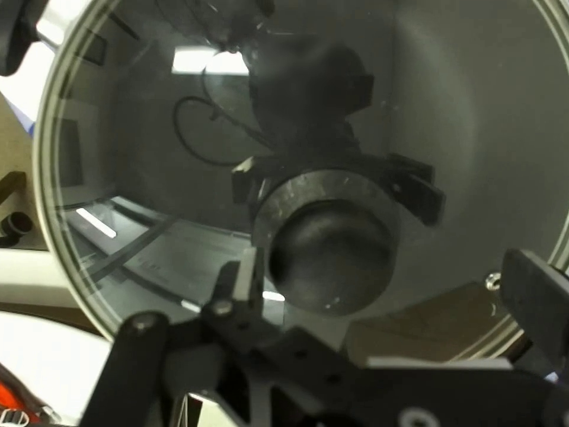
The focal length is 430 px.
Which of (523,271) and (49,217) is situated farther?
(49,217)

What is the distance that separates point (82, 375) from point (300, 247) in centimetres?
54.0

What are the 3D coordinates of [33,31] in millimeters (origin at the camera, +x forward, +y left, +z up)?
(177, 100, 72)

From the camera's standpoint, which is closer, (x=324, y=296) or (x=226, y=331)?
(x=226, y=331)

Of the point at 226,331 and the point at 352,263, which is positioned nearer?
the point at 226,331

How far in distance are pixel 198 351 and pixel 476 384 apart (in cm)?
6.6

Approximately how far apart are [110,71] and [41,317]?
1.577ft

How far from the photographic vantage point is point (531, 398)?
3.40 inches

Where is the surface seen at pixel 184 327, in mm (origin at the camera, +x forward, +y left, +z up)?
(115, 26, -30)

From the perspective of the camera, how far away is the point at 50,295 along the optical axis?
0.735 m

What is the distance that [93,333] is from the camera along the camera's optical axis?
565mm

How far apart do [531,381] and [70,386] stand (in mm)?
633

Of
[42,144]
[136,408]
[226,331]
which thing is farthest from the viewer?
[42,144]

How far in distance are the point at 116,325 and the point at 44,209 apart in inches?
2.63

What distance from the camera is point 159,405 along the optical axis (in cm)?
8.8

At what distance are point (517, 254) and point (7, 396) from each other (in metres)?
0.667

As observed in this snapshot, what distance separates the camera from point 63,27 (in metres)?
0.178

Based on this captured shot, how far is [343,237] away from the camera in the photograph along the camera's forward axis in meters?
0.156

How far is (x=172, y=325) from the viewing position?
0.366 feet

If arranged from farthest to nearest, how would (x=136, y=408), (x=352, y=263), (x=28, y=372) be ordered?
(x=28, y=372), (x=352, y=263), (x=136, y=408)

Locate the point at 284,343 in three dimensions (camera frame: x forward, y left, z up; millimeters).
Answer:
(94, 0, -28)

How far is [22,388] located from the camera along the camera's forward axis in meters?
0.598

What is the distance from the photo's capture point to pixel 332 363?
0.291ft
